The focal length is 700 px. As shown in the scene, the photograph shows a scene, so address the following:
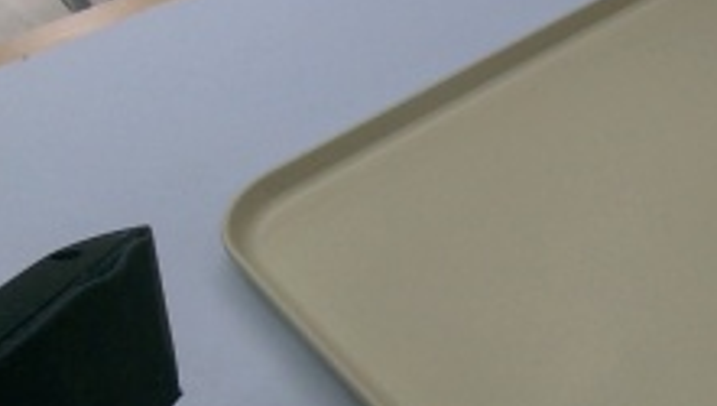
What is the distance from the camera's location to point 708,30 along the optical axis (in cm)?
32.6

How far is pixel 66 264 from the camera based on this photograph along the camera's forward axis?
0.275 ft

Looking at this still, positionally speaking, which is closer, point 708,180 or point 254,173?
point 708,180

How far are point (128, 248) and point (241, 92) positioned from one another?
289 millimetres

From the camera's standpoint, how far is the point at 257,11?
1.446ft

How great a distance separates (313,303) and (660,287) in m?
0.114

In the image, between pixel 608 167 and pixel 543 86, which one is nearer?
pixel 608 167

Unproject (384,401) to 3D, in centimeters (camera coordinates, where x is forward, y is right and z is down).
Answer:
(20.0, 0.8, 5.7)

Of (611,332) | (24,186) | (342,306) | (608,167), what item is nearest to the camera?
(611,332)

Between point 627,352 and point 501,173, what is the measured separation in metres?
0.097

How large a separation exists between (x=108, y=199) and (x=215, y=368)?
0.119 m

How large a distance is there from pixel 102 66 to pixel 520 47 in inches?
9.24

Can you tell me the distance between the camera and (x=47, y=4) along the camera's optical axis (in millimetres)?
2108

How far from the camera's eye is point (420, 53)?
1.198ft

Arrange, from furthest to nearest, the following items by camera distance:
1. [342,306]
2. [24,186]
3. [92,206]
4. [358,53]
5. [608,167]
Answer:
[358,53]
[24,186]
[92,206]
[608,167]
[342,306]

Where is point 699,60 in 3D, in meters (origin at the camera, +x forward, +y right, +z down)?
(0.309, 0.155, -0.065)

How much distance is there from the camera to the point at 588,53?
327 mm

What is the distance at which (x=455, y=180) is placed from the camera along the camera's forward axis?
0.900 feet

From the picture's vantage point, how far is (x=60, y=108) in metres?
0.387

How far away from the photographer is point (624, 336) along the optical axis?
0.201m

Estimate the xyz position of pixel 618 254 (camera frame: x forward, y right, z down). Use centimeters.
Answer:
(22.7, 8.8, 1.7)

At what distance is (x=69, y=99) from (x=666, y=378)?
0.330 m

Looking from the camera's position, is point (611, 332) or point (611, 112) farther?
point (611, 112)
